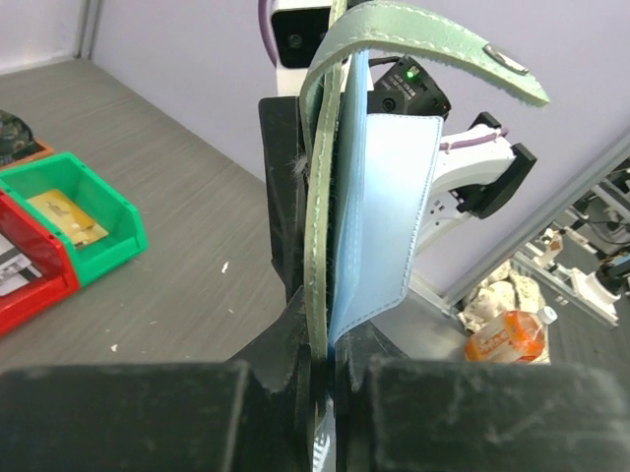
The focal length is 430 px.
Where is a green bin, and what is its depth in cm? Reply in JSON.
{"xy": [58, 172], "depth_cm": 63.0}
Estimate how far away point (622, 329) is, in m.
3.85
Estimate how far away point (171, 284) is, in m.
0.67
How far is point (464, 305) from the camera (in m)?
1.01
